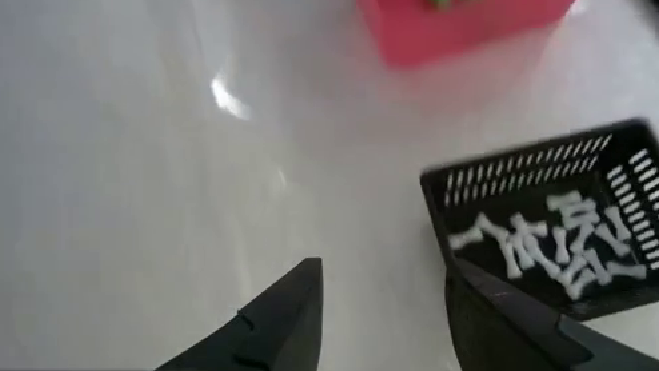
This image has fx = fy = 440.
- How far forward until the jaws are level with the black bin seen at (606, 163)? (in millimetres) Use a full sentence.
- Depth-wise, along the approach, the black bin seen at (606, 163) lies in front of the fingers by 204 mm.
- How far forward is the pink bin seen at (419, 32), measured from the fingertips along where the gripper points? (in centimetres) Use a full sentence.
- Along the gripper's pointing direction, the pink bin seen at (419, 32) lies ahead of the fingertips by 25.6 cm.
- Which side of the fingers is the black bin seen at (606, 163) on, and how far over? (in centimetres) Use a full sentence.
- I need to move sideways to line up with the black bin seen at (606, 163), and the move is 16.7 cm right.
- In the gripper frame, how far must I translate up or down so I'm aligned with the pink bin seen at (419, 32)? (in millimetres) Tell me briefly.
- Shift 68 mm up.
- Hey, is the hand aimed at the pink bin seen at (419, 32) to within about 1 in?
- no
